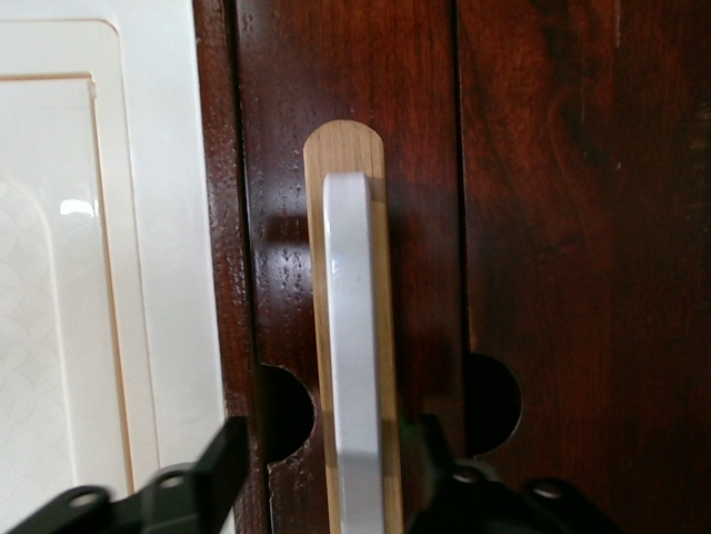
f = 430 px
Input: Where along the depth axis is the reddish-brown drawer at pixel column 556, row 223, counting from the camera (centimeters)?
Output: The camera is 15.7 cm from the reddish-brown drawer at pixel column 556, row 223.
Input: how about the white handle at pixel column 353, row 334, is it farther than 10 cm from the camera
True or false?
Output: True
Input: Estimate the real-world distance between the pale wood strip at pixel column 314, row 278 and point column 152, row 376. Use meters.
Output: That's roughly 0.076 m.
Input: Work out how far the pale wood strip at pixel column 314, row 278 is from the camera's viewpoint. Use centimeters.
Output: That's 15.8 cm.
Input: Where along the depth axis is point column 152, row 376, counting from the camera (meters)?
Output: I'd say 0.168 m.
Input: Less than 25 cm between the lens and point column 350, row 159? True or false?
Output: True
